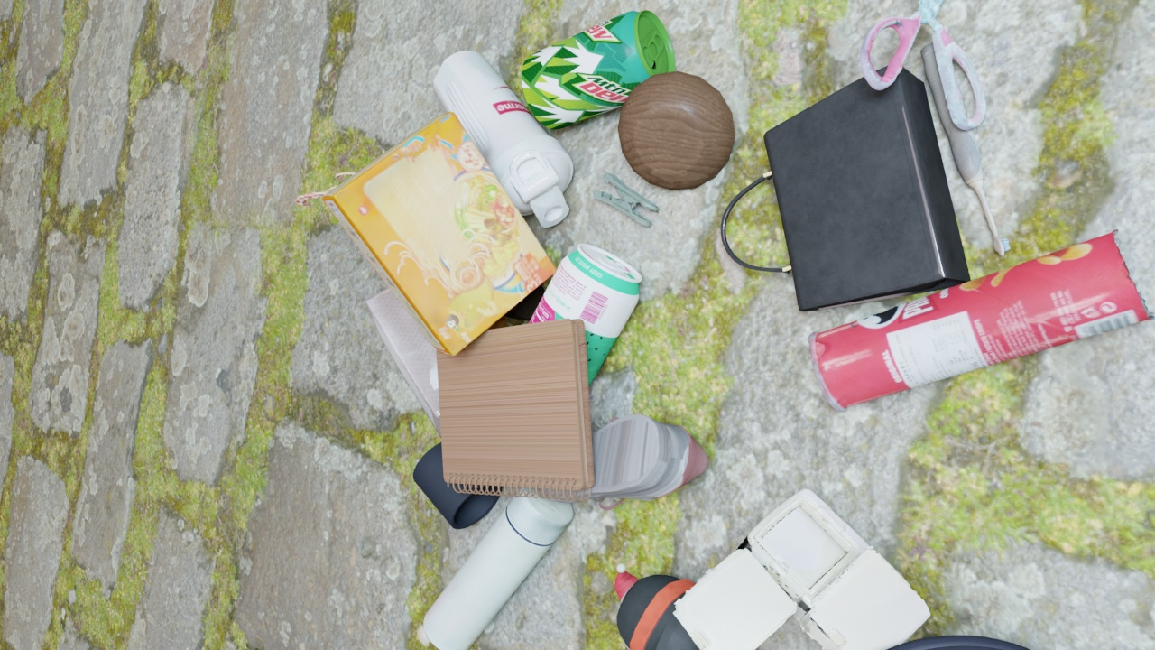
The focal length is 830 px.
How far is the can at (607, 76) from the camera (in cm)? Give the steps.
Edges: (525, 102), (669, 37)
Real size ≈ 16.3 cm
Size in pixels = √((669 - 525)² + (102 - 37)²) = 158 px
Depth = focal length · real size / size in pixels = 830 · 16.3 / 158 = 85.6 cm
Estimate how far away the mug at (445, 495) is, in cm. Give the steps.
Edges: (418, 460), (482, 518)
Real size ≈ 10.0 cm
Size in pixels = √((482 - 418)² + (518 - 460)²) = 86 px
Depth = focal length · real size / size in pixels = 830 · 10.0 / 86 = 96.5 cm
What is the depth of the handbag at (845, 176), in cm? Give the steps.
Edges: (721, 231), (946, 179)
Real size ≈ 20.2 cm
Size in pixels = √((946 - 721)² + (231 - 179)²) = 231 px
Depth = focal length · real size / size in pixels = 830 · 20.2 / 231 = 72.6 cm
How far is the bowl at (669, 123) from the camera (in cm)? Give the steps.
Edges: (676, 71), (676, 190)
Real size ≈ 11.4 cm
Size in pixels = 190 - 71 = 119 px
Depth = focal length · real size / size in pixels = 830 · 11.4 / 119 = 79.5 cm
